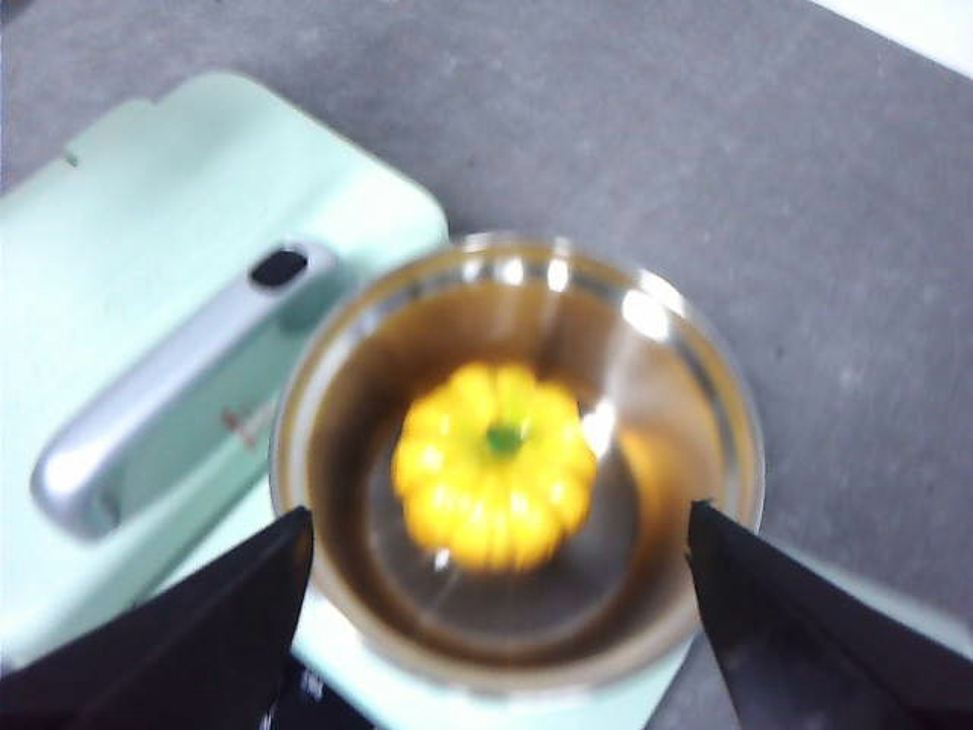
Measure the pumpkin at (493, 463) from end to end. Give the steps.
Physical size ~ 8.1 cm
Opposite edges: (493, 362), (493, 572)
Apparent size = 572 - 362 = 210 px
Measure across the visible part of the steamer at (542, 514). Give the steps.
Physical size ~ 14.7 cm
Opposite edges: (420, 260), (621, 678)
Apparent size = sqrt((621 - 420)**2 + (678 - 260)**2) = 464 px
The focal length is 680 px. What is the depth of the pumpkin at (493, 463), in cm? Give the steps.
Depth = focal length * physical size / apparent size = 680 * 8.1 / 210 = 26.2 cm
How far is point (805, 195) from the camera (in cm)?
44.5
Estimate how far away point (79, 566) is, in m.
0.245
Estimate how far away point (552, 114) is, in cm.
46.6
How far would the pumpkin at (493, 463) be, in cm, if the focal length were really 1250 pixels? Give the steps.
Depth = focal length * physical size / apparent size = 1250 * 8.1 / 210 = 48.2 cm
